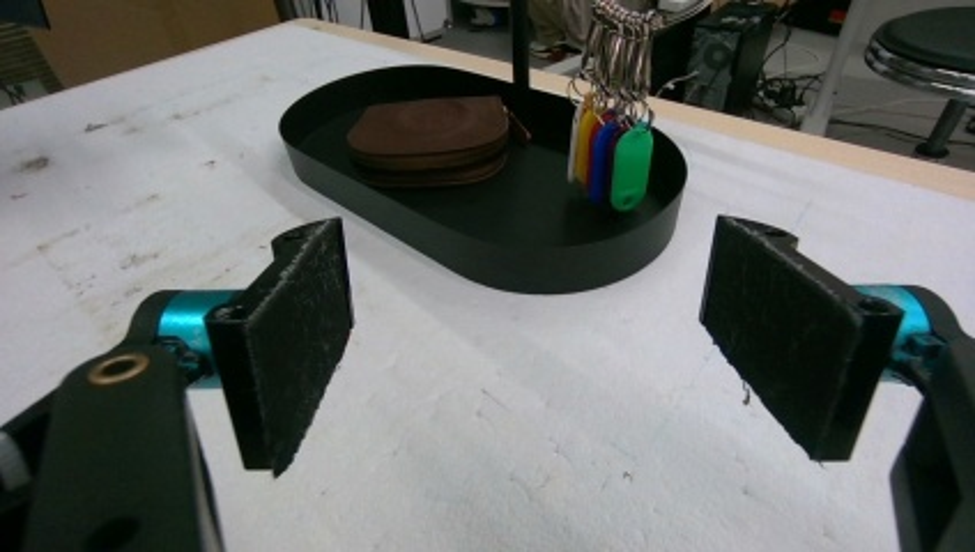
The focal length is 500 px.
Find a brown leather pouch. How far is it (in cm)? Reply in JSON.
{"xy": [424, 143], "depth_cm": 31.8}
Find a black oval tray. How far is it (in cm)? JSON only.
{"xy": [513, 231], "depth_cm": 28.7}
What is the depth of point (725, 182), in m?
0.307
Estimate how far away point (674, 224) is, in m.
0.264
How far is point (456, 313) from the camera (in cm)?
24.3
